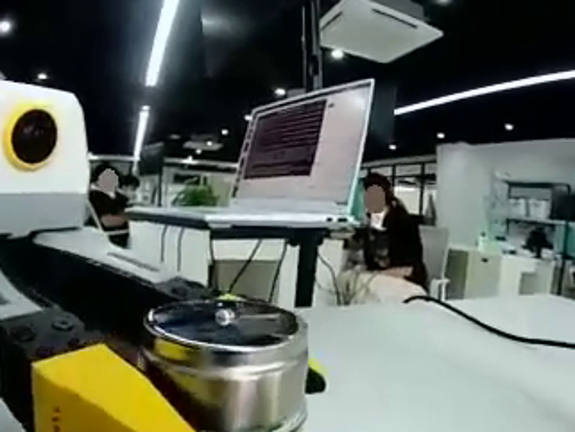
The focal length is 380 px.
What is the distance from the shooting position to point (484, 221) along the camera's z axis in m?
4.93

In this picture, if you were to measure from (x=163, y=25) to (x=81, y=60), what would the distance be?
5.065 feet

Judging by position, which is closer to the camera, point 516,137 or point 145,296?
point 145,296

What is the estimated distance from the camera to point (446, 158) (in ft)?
17.35

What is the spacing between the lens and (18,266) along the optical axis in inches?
4.76

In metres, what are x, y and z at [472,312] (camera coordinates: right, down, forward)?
(0.301, 0.139, 0.544)

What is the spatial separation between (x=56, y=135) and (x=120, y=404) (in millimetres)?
123

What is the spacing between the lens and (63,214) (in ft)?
0.47

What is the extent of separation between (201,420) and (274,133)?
2.440 feet

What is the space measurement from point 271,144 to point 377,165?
5.22 metres

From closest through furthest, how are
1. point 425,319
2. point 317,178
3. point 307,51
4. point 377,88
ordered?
1. point 425,319
2. point 317,178
3. point 307,51
4. point 377,88

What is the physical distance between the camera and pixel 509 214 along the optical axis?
4.74 meters

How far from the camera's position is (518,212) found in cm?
463.5

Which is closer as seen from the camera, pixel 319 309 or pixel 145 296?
pixel 145 296

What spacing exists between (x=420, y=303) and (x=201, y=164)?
5.18 meters

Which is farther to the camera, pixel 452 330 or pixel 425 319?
pixel 425 319

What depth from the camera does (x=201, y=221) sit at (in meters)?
0.45

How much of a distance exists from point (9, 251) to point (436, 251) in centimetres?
259.3

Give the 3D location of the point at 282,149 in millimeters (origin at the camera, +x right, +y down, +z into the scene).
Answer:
(-8, -132, 752)

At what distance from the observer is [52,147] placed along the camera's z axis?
136 millimetres

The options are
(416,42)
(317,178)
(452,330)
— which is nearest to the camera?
(452,330)

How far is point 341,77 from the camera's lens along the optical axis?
170.82 inches

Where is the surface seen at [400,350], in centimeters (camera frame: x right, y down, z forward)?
(11.5, 12.6, 34.7)
